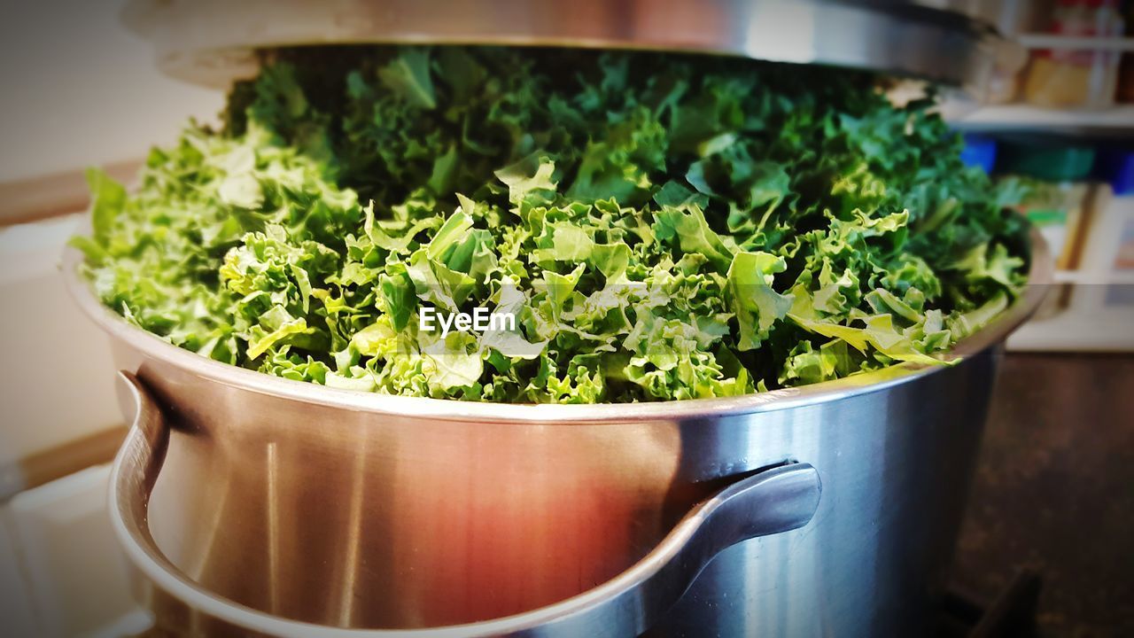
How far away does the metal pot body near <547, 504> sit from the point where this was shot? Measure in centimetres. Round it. 23 centimetres
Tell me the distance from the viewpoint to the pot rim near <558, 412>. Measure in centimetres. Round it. 22 centimetres
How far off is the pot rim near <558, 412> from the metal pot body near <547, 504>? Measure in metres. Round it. 0.03 metres
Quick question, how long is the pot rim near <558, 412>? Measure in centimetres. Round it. 22 centimetres
